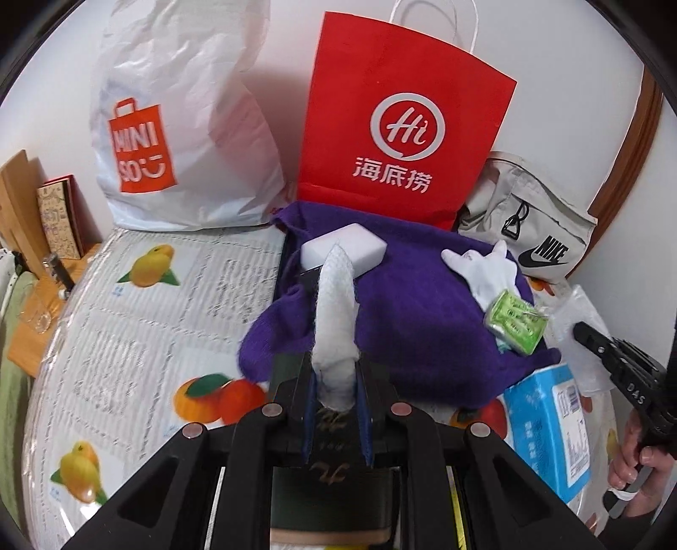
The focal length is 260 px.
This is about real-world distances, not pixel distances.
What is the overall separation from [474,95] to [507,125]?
0.674 feet

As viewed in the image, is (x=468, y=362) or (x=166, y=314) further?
(x=468, y=362)

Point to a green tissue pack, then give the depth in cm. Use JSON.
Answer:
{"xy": [514, 323], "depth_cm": 25.0}

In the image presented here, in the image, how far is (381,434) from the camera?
70 millimetres

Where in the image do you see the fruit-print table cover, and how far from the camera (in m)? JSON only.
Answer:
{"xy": [140, 304], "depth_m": 0.216}

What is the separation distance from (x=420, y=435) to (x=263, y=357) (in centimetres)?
14.0

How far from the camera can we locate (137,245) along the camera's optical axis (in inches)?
10.17

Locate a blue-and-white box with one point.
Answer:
(549, 423)

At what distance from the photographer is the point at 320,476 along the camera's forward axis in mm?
116

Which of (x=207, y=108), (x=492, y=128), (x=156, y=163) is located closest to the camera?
(x=207, y=108)

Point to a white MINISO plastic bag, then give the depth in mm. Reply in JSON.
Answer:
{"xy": [183, 126], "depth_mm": 159}

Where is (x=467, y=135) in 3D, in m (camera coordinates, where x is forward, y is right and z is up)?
(0.234, 0.157, 0.187)

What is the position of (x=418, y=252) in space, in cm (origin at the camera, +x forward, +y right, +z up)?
(33.9, 11.5, 5.7)

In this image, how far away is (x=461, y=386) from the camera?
19.9 centimetres

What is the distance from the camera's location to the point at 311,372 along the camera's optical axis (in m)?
0.103

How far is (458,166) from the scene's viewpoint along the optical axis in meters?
0.268

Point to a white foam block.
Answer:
(344, 251)

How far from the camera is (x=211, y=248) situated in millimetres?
278

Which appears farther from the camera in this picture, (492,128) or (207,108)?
(492,128)

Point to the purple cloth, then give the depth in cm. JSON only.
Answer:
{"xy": [405, 304], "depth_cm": 27.8}

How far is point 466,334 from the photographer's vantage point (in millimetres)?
270

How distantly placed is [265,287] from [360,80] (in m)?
0.242

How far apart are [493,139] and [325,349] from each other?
0.316 m
